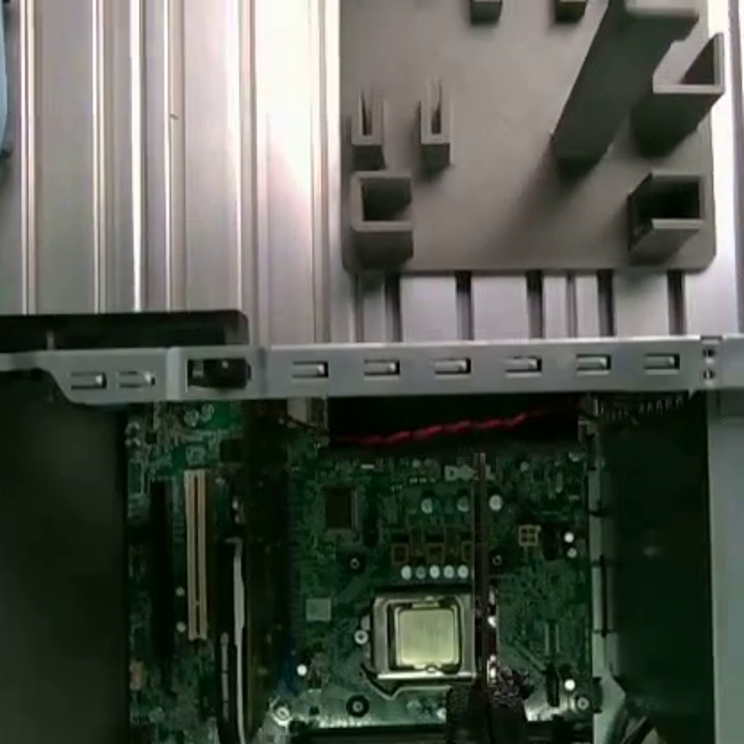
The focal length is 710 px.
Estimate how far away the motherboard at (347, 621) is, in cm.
37.5
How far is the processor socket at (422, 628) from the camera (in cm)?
37.5
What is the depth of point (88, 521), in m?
0.338
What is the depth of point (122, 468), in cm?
37.3
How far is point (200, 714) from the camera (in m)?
0.368
